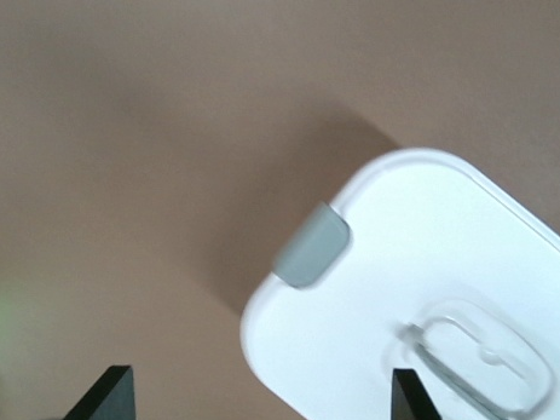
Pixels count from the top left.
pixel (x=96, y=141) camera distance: 51.6 cm
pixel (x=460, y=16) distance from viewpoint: 43.8 cm
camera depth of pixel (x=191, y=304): 54.0 cm
